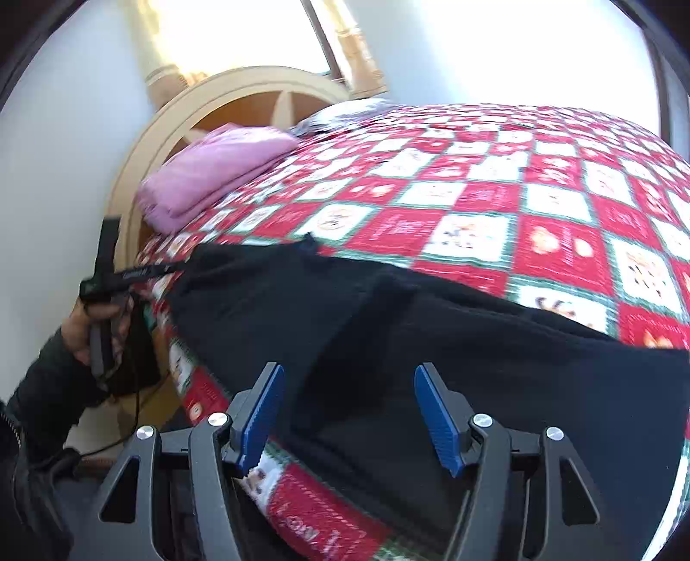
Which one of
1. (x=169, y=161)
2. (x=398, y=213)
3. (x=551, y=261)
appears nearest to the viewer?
(x=551, y=261)

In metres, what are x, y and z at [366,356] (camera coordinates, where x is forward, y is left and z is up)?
(0.164, -0.012, -0.037)

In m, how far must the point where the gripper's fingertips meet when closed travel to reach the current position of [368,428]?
0.041

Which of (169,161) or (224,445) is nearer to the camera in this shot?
(224,445)

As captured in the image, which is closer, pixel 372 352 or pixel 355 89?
pixel 372 352

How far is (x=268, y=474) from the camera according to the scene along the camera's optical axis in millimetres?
159

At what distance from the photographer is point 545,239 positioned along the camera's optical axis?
0.188 m

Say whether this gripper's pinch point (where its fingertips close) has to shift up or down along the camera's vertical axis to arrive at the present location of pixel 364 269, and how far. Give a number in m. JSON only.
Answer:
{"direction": "up", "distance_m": 0.058}

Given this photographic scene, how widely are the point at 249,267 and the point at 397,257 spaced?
16.6cm

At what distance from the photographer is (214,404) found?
0.729 feet

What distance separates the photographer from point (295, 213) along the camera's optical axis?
15.41 inches

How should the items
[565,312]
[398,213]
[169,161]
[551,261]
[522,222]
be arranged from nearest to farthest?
[565,312], [551,261], [522,222], [398,213], [169,161]

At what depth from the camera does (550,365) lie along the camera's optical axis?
115 mm

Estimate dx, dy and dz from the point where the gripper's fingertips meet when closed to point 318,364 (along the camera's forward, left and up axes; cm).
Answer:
(4.1, 2.0, -0.8)

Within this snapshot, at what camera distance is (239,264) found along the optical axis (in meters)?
0.302

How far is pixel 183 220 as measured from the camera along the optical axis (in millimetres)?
670

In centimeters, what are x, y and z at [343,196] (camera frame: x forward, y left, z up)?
(38.2, 0.6, 15.2)

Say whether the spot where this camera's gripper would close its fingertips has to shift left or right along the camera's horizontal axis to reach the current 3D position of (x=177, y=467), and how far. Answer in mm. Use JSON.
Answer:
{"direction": "left", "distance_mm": 56}

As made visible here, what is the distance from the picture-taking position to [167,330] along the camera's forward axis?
35.7 centimetres

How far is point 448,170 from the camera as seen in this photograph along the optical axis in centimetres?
37.7

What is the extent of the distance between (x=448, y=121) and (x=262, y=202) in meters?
0.628

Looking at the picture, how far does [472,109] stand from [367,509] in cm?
116.8

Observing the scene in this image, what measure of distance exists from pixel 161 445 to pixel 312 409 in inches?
4.25

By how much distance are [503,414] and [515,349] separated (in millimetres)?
37

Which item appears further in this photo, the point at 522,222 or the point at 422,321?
the point at 522,222

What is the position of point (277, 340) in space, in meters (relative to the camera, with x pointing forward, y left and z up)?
(0.211, 0.057, -0.035)

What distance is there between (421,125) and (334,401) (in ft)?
2.516
